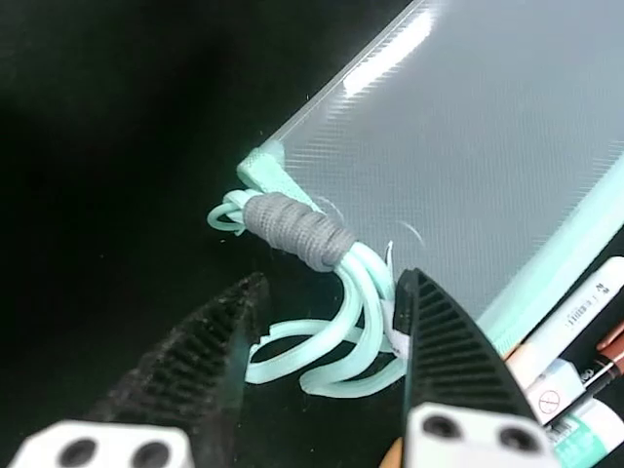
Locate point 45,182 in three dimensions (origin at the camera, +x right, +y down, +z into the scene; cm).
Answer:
(-9.5, -1.6, 16.1)

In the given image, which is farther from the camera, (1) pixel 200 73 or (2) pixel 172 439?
(1) pixel 200 73

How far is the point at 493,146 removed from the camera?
0.190 metres

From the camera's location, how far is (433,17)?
0.187 m

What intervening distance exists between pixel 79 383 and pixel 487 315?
162 mm

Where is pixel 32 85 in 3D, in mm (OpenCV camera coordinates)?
(-99, -52, 161)

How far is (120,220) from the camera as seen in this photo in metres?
0.165

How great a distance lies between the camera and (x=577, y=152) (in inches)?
7.76

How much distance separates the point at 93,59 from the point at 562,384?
0.223m

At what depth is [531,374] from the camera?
18.1cm

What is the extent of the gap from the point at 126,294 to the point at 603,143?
213mm

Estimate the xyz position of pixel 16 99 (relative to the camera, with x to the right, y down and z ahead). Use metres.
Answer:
(-0.105, -0.046, 0.160)

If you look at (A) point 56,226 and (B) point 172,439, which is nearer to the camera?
(B) point 172,439

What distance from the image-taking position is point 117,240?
0.165 m

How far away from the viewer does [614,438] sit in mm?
179

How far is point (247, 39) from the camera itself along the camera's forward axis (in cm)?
17.4

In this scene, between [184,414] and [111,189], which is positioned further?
[111,189]

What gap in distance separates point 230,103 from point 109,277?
0.262 feet

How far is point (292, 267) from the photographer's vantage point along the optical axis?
0.577 ft

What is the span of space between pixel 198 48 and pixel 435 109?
0.099 meters

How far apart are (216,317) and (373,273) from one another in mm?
54
